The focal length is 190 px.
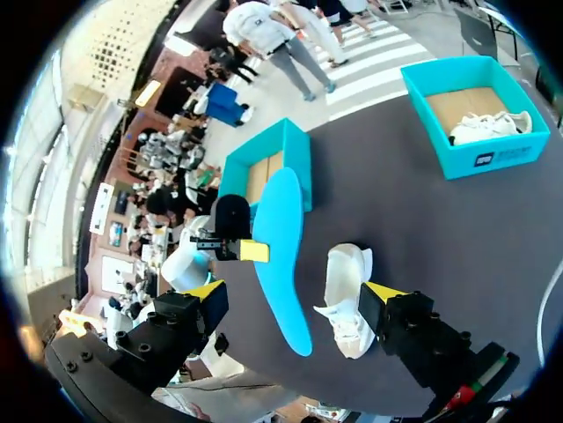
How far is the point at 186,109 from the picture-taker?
4.224 m

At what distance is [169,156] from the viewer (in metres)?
3.678

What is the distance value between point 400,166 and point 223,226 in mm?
453

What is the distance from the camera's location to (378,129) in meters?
0.489

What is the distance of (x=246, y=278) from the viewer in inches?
27.93

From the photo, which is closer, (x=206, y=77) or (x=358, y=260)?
(x=358, y=260)

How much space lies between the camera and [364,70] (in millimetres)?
1529

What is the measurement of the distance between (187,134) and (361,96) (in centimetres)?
428.4

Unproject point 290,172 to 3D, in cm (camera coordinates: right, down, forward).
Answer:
(-0.4, -5.5, 22.3)

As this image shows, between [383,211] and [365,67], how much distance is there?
213.9cm

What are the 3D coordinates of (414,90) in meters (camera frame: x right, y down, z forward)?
(0.292, -0.306, 0.297)

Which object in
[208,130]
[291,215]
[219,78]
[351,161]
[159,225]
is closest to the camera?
[291,215]

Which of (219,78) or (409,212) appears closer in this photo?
(409,212)

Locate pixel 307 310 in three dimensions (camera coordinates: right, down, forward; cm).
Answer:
(4.1, 28.0, 50.4)

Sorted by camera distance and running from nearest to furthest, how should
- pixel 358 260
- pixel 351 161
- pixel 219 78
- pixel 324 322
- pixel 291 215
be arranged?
1. pixel 291 215
2. pixel 358 260
3. pixel 324 322
4. pixel 351 161
5. pixel 219 78

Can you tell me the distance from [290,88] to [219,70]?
15.013ft

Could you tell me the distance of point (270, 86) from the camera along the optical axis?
2.750 m

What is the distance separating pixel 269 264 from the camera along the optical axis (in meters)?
0.220

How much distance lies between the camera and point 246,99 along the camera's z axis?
10.585 ft

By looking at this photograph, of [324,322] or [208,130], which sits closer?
[324,322]

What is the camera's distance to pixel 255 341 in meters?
0.600

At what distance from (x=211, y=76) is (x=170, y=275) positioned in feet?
22.733

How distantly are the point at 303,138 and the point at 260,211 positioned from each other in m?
0.474
